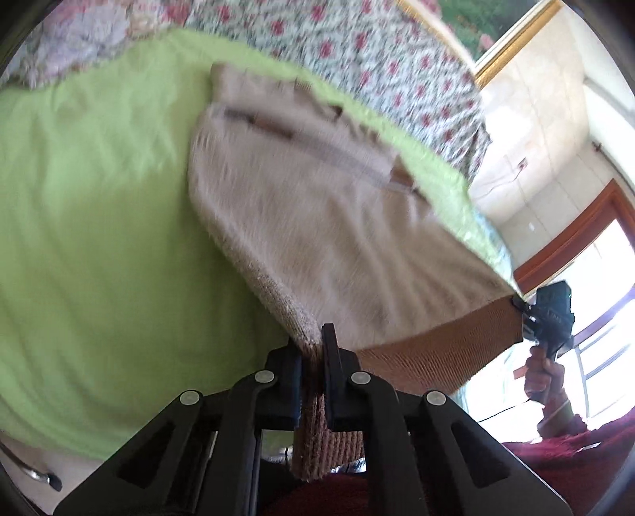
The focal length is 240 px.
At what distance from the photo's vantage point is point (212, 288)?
0.165 m

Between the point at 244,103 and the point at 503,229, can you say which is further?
the point at 503,229

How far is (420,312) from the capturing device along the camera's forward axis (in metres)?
0.270

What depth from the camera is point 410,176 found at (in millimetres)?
537

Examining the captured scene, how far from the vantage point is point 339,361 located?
88mm

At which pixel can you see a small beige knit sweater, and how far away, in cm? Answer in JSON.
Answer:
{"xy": [318, 222], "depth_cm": 28.2}

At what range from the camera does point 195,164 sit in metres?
0.204

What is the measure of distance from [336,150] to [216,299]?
1.137 ft

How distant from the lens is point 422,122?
2.390 ft

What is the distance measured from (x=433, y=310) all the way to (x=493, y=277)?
0.596 feet

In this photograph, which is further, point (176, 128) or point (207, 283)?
point (176, 128)

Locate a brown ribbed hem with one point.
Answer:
[437,349]

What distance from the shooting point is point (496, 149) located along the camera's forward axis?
1128mm

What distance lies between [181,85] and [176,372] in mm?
410

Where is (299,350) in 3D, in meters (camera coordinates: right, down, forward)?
(-0.006, 0.035, 0.099)

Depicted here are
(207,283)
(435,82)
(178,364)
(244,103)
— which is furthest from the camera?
(435,82)

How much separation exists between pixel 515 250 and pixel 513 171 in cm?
79.1

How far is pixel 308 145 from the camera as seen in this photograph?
14.49 inches

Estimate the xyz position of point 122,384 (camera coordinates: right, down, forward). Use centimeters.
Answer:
(-11.1, 6.9, 9.7)

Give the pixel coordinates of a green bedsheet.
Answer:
[99,238]
